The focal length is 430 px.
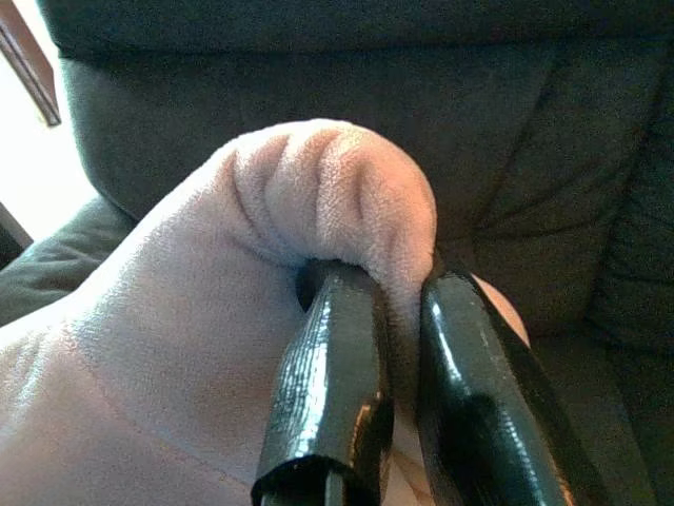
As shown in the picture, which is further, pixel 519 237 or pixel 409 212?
pixel 519 237

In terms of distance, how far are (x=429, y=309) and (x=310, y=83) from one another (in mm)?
403

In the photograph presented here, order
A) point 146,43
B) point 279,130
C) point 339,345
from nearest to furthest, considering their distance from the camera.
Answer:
point 339,345, point 279,130, point 146,43

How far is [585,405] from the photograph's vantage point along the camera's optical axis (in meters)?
0.445

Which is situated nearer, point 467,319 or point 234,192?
point 467,319

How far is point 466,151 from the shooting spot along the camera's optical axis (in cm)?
42.7

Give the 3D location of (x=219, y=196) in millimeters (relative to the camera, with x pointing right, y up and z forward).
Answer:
(-26, 10, 94)

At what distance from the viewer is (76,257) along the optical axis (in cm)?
51.4

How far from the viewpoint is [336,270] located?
3.27 inches

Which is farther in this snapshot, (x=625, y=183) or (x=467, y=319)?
(x=625, y=183)

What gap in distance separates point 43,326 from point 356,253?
8.7cm

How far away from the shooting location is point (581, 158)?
41.9 cm

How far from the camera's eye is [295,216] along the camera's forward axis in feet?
0.295

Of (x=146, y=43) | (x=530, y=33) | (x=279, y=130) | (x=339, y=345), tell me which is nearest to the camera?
(x=339, y=345)

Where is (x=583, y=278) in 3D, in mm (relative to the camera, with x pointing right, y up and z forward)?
(279, -40, 478)

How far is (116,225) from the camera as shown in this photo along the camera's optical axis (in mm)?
552

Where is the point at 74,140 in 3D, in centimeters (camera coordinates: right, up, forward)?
(-33.3, 12.9, 54.0)

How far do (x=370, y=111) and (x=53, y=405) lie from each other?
1.250 ft

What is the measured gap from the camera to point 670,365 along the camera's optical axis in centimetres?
47.2

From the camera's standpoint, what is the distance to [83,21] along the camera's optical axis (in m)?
0.456

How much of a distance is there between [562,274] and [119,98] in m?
0.539

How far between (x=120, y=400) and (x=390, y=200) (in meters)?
0.079
